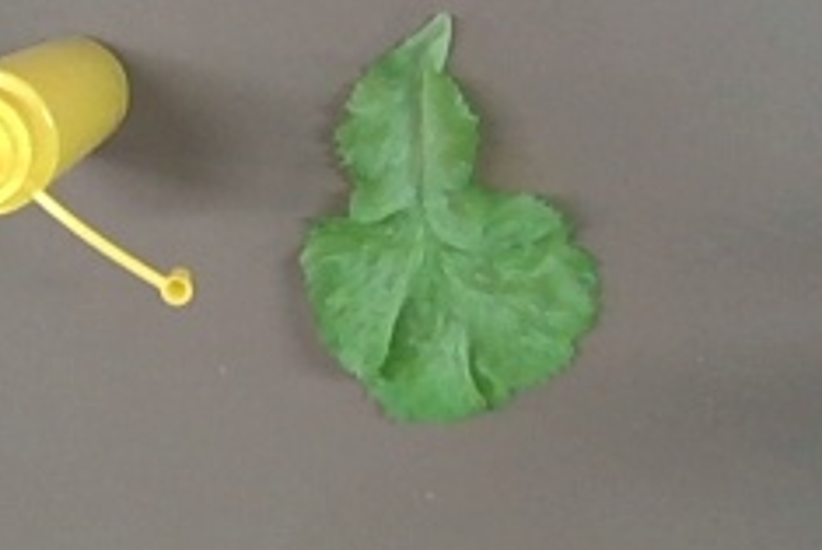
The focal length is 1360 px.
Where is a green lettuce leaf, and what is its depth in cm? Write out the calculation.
Location: (452, 289)
Edge pixels: (347, 115), (513, 395)
Apparent size = √((513 - 347)² + (395 - 115)²) = 326 px
True size ≈ 13.9 cm
Depth = focal length × true size / apparent size = 1360 × 13.9 / 326 = 58.0 cm
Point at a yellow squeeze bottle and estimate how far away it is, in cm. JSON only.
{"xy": [19, 117], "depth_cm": 42.1}
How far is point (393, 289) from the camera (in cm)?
56.3
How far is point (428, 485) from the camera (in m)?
0.59
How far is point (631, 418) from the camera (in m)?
0.58
